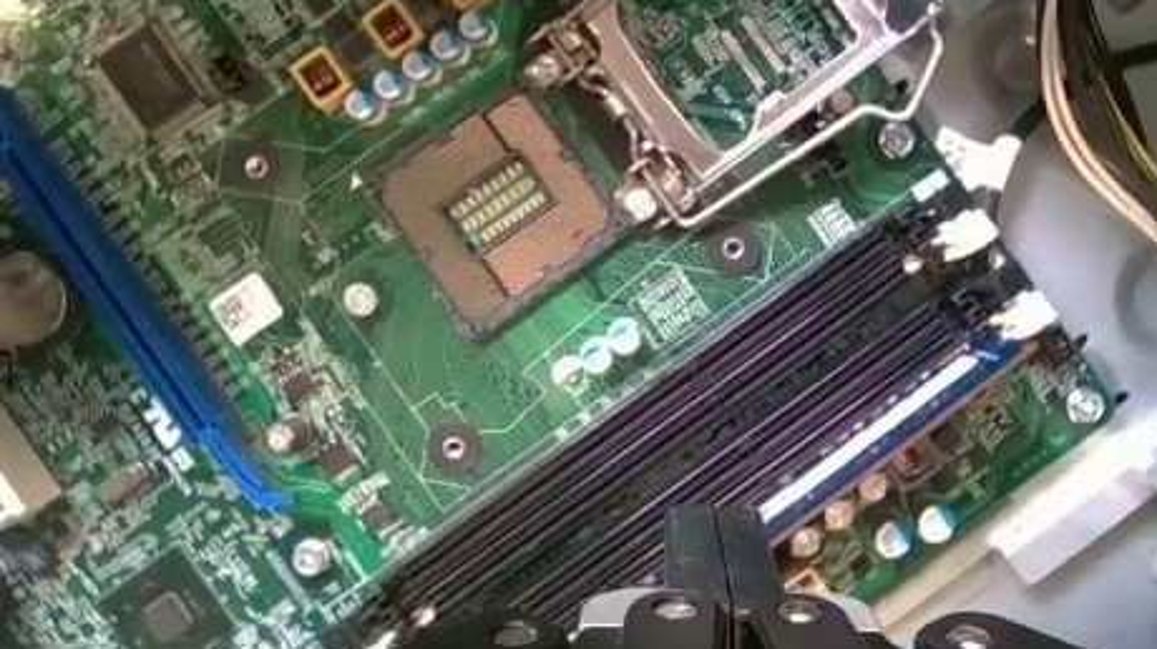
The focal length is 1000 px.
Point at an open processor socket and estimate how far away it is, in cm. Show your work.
Pixel: (491, 199)
Edge pixels: (448, 132), (552, 289)
Size in pixels = sqrt((552 - 448)^2 + (289 - 132)^2) = 188 px
Physical size ≈ 4.1 cm
Distance = focal length * physical size / size in pixels = 1000 * 4.1 / 188 = 21.8 cm
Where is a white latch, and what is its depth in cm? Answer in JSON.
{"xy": [1022, 313], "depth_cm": 20.3}
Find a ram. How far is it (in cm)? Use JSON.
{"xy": [881, 421], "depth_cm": 19.8}
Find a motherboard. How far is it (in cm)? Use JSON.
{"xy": [169, 376], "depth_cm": 20.6}
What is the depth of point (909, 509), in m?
0.217
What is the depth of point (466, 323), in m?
0.215
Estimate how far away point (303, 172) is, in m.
0.218
